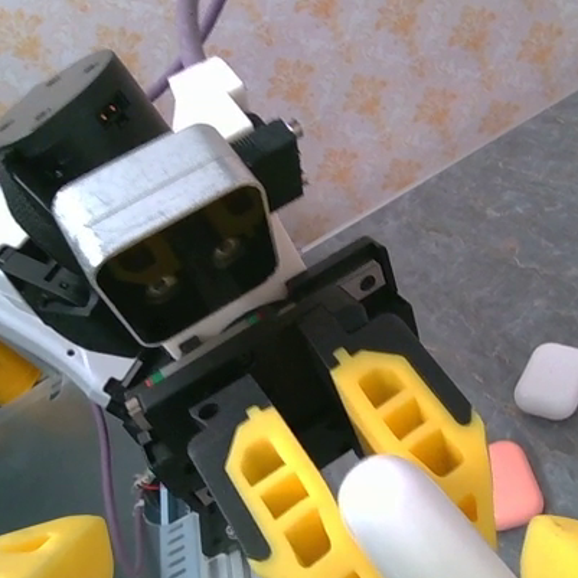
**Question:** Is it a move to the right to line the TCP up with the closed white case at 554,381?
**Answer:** Yes.

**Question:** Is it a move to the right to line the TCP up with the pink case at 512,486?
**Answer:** Yes.

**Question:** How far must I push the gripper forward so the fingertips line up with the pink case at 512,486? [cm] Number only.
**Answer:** 22

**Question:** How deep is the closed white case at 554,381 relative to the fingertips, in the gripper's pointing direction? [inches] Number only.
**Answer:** 11

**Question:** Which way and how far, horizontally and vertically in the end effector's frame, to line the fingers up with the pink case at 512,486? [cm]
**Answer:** 13 to the right, then 18 down

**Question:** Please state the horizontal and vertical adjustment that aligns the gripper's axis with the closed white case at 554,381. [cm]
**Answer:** 17 to the right, then 14 down

